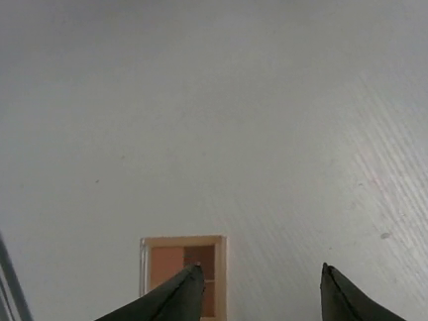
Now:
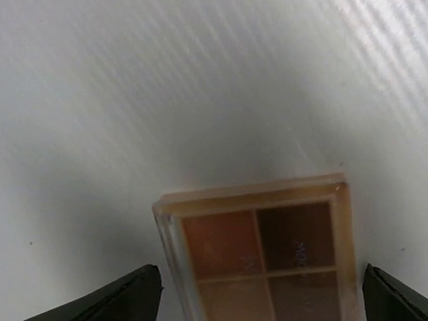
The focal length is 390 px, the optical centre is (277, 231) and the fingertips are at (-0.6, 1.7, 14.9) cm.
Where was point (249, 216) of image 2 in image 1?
[180, 249]
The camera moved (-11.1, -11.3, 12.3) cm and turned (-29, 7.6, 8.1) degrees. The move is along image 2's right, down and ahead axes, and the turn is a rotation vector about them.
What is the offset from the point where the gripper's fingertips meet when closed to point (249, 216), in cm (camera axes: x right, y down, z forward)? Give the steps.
Same point in image 1: (180, 249)
Lens distortion: small
Corrected for the turn = (180, 249) rotated by (29, -7.6, -8.1) degrees = (97, 55)
Shift in y = 55 - 216 = -161 px
Pixels from centre = 55 - 231 = -176 px
Depth = (focal length * move down - pixels from centre * move ahead) / shift = (390 * (-11.3) - (-176) * 12.3) / (-161) = (-4407 - (-2164.8)) / (-161) = -2242.2 / (-161) = 13.9 cm
Right of the camera = (x - centre x) * depth / focal length = (249 - 277) * 13.9 / 390 = -1.0 cm
Down from the camera = (y - centre y) * depth / focal length = (216 - 231) * 13.9 / 390 = -0.5 cm
Offset = (right, down, depth) - fingertips = (-1.0, -0.5, 13.9) - (-0.6, 1.7, 14.9) = (-0.4, -2.2, -1.0) cm
If I closed now, would that point be between the fingertips? no
